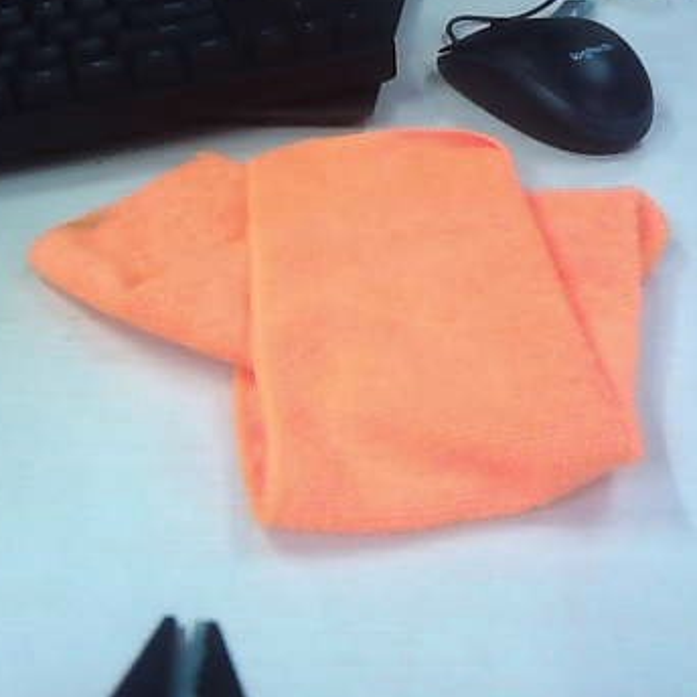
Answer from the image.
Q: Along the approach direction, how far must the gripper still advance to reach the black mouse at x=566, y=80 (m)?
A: about 0.311 m
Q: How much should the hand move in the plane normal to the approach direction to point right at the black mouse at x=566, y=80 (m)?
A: 0.126 m right, then 0.040 m down
